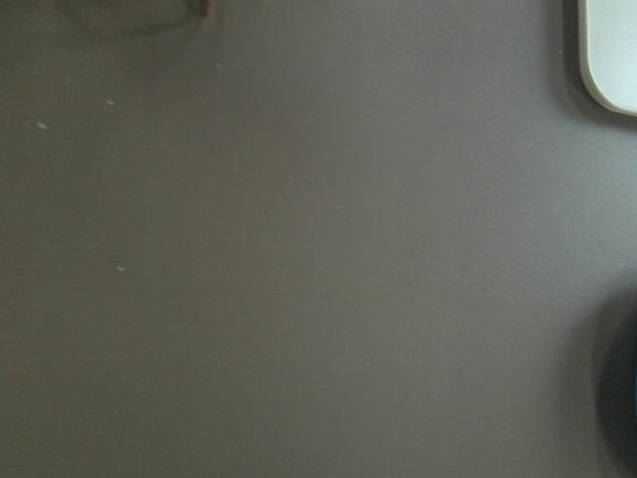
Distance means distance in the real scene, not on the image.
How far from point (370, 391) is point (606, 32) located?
1.067ft

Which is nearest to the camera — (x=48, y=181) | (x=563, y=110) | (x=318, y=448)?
(x=48, y=181)

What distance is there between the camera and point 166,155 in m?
0.285

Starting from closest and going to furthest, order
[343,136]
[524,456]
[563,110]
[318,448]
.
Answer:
1. [318,448]
2. [343,136]
3. [524,456]
4. [563,110]

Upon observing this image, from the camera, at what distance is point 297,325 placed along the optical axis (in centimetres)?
30.1

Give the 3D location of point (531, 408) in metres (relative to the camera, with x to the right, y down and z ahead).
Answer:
(0.146, 0.115, 0.347)

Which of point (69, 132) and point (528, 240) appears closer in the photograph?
point (69, 132)

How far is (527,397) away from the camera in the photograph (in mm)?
347

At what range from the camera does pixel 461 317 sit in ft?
1.102

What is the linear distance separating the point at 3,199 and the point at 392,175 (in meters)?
0.218

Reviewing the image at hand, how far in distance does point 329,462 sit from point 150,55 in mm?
254

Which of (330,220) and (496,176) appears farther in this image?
(496,176)

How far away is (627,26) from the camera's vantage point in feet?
1.308

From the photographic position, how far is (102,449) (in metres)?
0.264

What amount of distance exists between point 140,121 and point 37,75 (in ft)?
0.180

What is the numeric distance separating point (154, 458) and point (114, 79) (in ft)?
0.671

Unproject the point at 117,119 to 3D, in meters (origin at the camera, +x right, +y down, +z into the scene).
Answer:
(-0.109, -0.065, 0.279)

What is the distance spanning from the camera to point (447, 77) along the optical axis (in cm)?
34.7

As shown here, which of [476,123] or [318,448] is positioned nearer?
[318,448]

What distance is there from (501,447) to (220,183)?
249mm

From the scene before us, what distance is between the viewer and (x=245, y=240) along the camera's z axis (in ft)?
0.970

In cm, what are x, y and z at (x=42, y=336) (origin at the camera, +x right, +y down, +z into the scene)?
(-14.0, 4.9, 26.0)

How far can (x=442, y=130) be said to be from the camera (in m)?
0.343
